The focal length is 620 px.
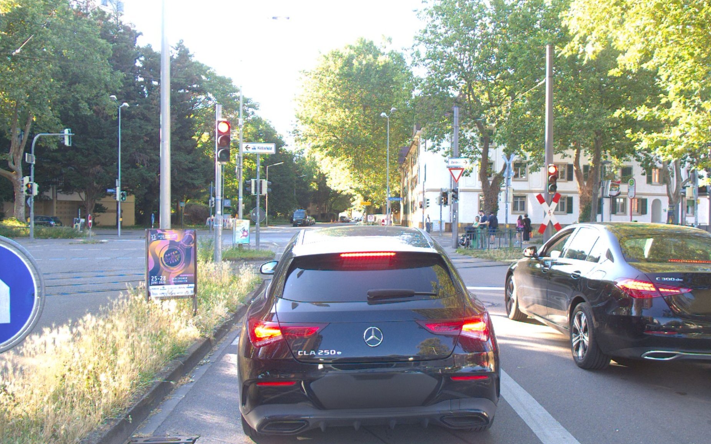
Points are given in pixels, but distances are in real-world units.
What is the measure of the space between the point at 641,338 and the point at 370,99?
57349mm

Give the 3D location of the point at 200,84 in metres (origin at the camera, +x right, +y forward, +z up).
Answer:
(-15.65, 62.66, 13.28)

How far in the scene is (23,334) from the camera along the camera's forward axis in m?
3.57

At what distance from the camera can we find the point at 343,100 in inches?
2499

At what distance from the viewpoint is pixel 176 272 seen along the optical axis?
325 inches

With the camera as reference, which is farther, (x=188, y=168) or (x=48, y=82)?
(x=188, y=168)

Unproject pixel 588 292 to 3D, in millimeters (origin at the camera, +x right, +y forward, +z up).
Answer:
(2367, 6285, -681)

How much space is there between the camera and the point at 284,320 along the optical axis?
377 centimetres

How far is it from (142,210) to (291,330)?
75.7 meters

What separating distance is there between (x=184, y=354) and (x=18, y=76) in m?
35.6

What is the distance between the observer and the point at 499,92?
43.7 metres

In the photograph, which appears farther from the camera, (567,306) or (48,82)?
(48,82)

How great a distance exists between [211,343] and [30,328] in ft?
12.8

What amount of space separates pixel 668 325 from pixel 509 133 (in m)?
32.0

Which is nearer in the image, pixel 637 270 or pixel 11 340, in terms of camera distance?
pixel 11 340

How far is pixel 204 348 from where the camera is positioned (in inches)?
275

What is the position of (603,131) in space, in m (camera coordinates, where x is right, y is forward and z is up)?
(14.29, 35.47, 4.94)

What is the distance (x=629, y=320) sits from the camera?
18.0 feet

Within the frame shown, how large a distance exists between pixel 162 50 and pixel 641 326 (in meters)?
6.54

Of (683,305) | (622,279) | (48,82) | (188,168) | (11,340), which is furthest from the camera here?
(188,168)

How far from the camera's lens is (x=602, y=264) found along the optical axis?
6224mm

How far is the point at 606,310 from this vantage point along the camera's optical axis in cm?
566

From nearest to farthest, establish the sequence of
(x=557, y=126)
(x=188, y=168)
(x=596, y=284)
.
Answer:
(x=596, y=284) → (x=557, y=126) → (x=188, y=168)
